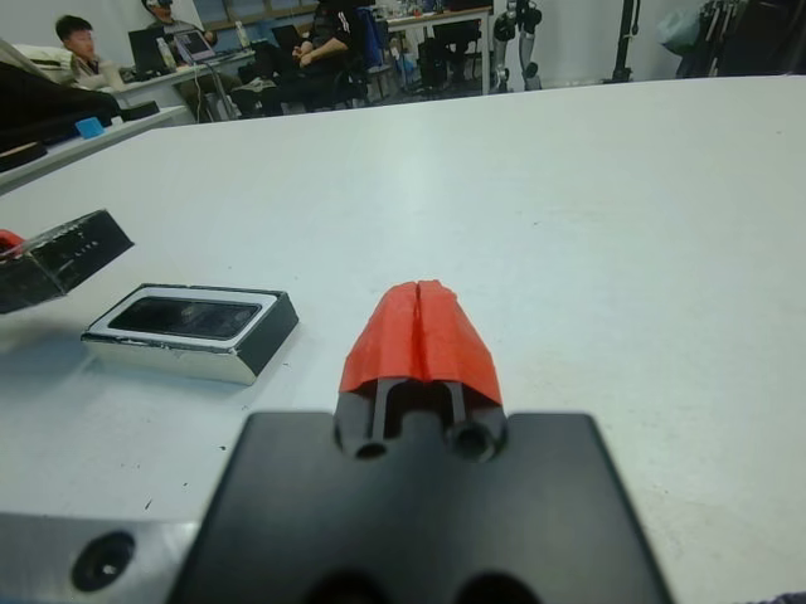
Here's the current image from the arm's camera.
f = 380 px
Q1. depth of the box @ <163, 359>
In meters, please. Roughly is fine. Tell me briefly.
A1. The range from the camera to the box @ <163, 359> is 0.19 meters.

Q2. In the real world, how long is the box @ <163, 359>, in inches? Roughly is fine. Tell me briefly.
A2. In the real world, the longest dimension of the box @ <163, 359> is about 4 inches.

